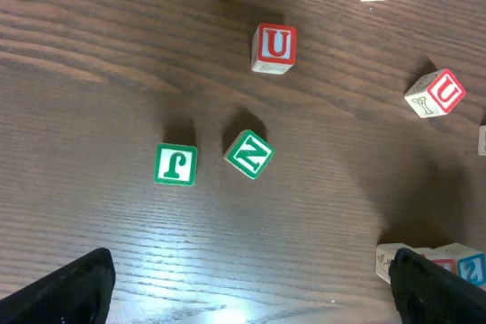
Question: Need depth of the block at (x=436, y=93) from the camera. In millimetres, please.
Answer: 254 mm.

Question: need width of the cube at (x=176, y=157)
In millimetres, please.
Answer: 29 mm.

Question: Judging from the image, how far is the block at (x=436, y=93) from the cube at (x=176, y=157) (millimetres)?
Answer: 229 mm.

